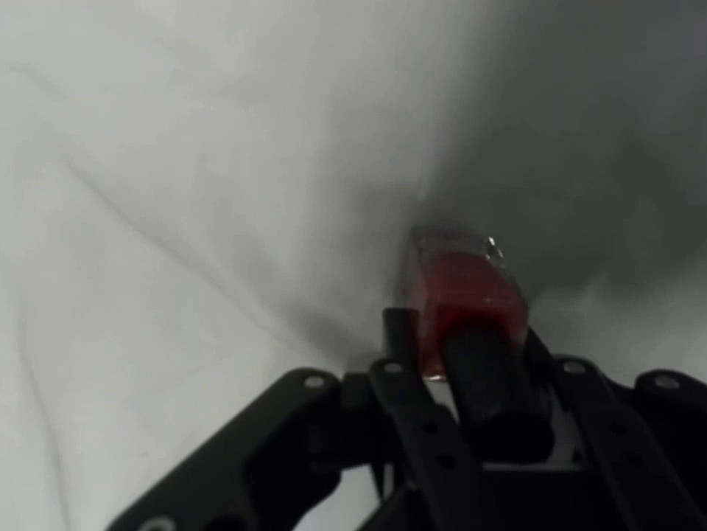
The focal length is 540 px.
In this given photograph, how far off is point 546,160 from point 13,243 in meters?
0.193

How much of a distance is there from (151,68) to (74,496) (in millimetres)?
209

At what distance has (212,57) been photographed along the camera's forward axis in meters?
0.164

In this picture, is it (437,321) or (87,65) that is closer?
(437,321)

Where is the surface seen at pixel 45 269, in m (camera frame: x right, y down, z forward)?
(-0.119, 0.002, 0.209)

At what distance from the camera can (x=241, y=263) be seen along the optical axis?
0.192 meters

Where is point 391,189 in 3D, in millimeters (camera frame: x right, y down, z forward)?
(12, -24, 172)

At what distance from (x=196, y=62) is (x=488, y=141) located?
9.2 cm

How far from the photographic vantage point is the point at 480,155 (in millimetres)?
163

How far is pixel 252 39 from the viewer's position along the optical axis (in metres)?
0.160

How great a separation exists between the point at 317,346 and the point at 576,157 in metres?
0.109

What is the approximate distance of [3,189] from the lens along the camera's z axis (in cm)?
19.7

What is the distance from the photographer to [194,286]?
20.0 cm

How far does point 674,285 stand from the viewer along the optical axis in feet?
0.555

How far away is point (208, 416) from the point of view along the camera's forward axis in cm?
22.6

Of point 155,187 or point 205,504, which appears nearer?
point 205,504

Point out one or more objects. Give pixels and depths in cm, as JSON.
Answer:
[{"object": "red nail polish bottle", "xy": [470, 290], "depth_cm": 14.2}]

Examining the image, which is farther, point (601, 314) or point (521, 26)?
point (601, 314)
